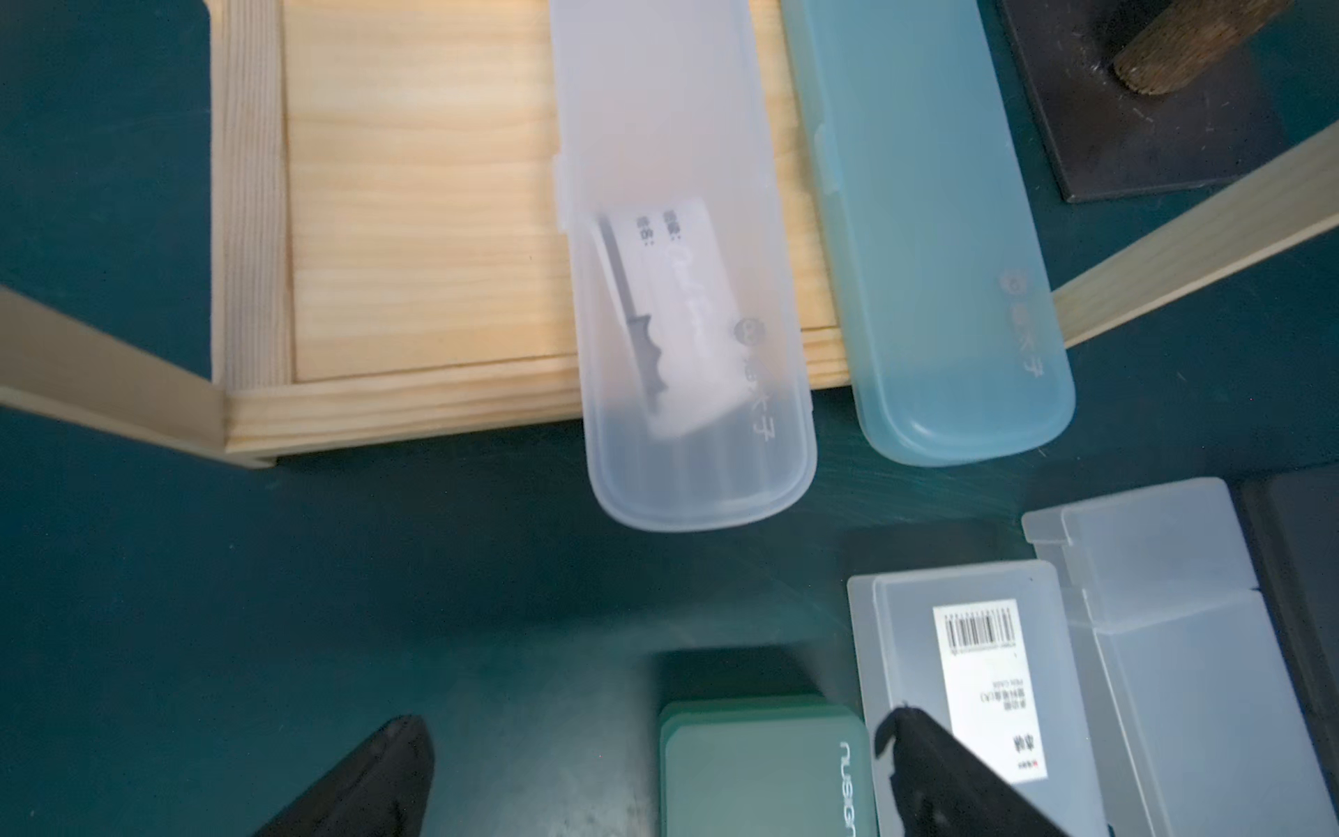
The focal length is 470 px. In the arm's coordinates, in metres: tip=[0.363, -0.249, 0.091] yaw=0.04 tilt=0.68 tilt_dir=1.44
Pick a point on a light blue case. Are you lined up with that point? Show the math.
Light blue case: at (950, 329)
Spot straight below the gripper: (636, 632)
Offset right in the image ≈ 0.106 m
Offset up in the image ≈ 0.097 m
Image right, in the arm's axes = (cos(yaw), sin(yaw)) = (cos(0.04), sin(0.04)) = (0.999, 0.040)
Image up, in the arm's axes = (-sin(yaw), cos(yaw)) = (-0.040, 0.999)
Move = offset right × image right + offset up × image up = 0.106 × (0.999, 0.040) + 0.097 × (-0.040, 0.999) = (0.102, 0.101) m
New position = tip + move = (0.363, -0.249) + (0.102, 0.101) = (0.465, -0.148) m
Length of the move = √(0.102² + 0.101²) = 0.144 m
Lined up (within 0.02 m)? 0.144 ≥ 0.02, so no
